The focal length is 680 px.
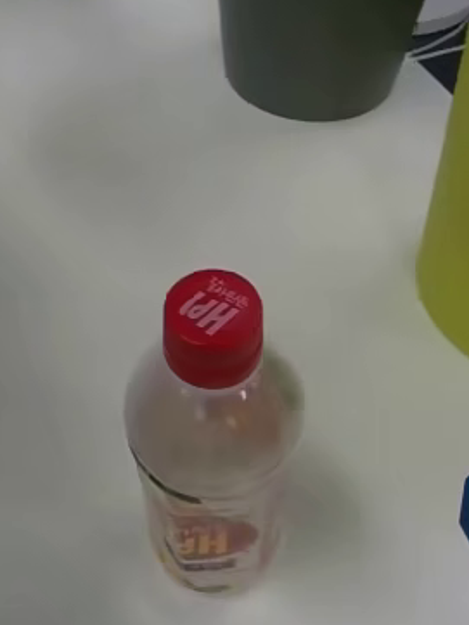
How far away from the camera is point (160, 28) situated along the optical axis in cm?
67.5

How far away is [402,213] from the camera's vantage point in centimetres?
53.0

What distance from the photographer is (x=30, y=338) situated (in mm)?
449

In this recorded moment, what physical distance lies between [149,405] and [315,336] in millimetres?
243

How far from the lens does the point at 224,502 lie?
0.815 ft

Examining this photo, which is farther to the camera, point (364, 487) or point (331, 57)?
point (331, 57)

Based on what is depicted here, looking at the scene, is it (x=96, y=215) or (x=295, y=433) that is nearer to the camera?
(x=295, y=433)

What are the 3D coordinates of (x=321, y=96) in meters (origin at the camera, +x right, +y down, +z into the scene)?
(0.072, -0.180, 0.565)

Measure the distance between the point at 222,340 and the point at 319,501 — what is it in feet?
0.741

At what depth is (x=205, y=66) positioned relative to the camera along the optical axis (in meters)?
0.638

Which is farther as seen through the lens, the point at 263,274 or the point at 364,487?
the point at 263,274

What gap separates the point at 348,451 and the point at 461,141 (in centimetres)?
18.9

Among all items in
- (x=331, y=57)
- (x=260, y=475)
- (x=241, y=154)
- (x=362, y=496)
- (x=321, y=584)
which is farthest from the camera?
(x=241, y=154)

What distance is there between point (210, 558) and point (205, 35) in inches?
20.76

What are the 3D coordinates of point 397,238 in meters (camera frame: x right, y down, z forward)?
(0.122, -0.056, 0.515)

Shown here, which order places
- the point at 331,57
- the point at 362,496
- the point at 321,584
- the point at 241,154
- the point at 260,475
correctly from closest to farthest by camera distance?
the point at 260,475 < the point at 321,584 < the point at 362,496 < the point at 331,57 < the point at 241,154

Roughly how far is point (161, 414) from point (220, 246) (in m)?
0.288

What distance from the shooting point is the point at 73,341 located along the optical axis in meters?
0.449

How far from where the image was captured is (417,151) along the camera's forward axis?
0.572 meters

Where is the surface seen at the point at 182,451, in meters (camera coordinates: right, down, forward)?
(-0.018, 0.047, 0.232)

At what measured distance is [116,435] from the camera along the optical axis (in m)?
0.411

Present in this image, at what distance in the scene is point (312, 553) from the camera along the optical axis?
376mm

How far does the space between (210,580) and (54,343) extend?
0.628 ft
